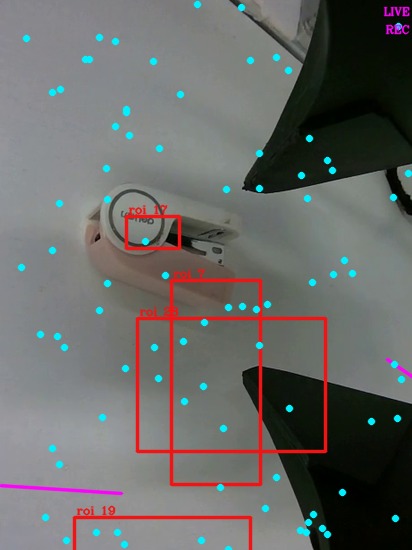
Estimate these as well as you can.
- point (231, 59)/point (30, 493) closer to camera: point (30, 493)
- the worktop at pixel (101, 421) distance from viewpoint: 13 centimeters
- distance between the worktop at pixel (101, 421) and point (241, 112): 17 centimeters
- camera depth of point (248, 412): 17 centimeters
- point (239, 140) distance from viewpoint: 19 centimeters
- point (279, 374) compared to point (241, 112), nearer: point (279, 374)
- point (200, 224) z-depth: 14 centimeters
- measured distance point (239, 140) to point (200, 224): 7 centimeters
